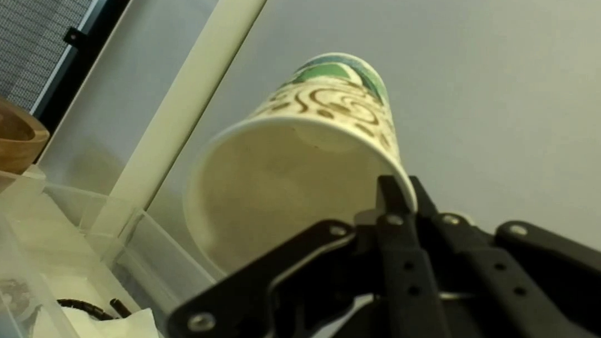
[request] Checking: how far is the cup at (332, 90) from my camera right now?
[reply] Somewhere near 16.8 centimetres.
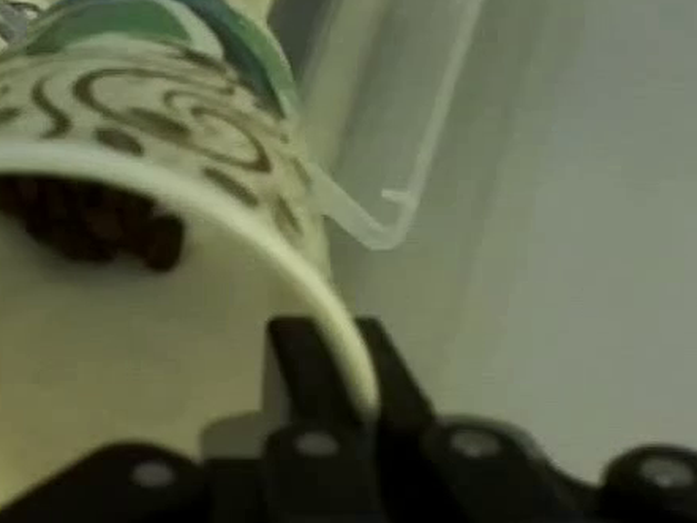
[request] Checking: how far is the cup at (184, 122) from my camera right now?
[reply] Somewhere near 15.8 centimetres.
